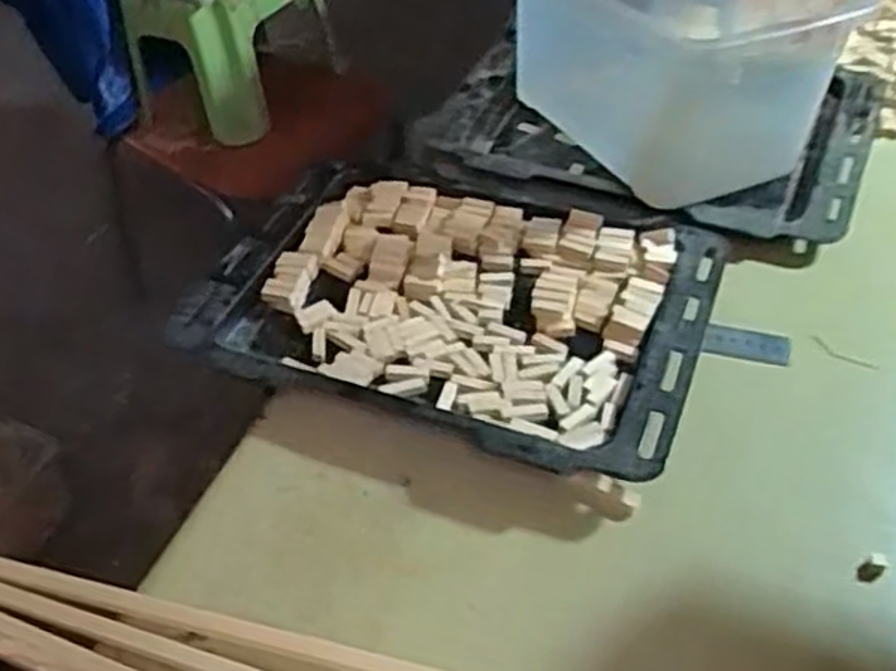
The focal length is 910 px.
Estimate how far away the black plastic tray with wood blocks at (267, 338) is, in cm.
67.1
